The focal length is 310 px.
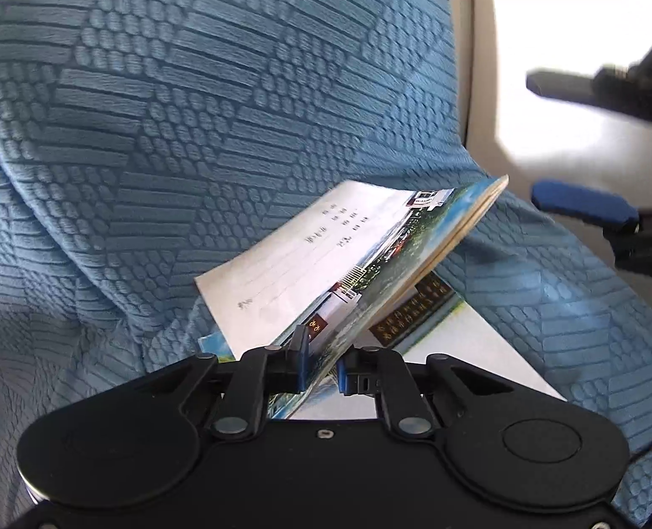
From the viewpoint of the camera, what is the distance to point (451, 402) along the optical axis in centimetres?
7.0

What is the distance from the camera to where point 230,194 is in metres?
0.23

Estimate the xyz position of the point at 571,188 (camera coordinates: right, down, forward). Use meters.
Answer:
(0.126, -0.038, 0.122)

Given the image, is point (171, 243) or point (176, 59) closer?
point (176, 59)

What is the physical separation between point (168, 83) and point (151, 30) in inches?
1.54

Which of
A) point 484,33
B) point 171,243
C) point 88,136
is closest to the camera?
point 88,136

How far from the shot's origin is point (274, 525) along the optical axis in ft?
0.12

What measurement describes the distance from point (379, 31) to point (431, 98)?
0.265 ft

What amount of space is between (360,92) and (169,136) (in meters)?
0.14

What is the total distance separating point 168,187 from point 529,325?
27.5 cm

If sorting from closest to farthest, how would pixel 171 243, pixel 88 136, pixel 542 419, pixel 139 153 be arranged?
pixel 542 419, pixel 88 136, pixel 139 153, pixel 171 243

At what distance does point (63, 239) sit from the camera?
0.531 feet

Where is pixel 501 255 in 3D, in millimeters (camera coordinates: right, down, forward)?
(145, -7, 232)

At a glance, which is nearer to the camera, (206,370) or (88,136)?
(206,370)

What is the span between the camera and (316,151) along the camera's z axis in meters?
0.24

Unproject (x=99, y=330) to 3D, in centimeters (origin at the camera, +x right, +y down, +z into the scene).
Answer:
(-22.0, 6.6, 24.5)

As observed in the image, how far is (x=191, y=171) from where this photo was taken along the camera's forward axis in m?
0.20

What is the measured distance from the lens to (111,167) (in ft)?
0.53

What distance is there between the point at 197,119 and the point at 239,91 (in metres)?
0.03

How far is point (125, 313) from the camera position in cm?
24.9

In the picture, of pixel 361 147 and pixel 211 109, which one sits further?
pixel 361 147

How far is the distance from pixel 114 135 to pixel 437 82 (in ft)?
0.85

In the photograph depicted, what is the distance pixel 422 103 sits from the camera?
0.24 meters
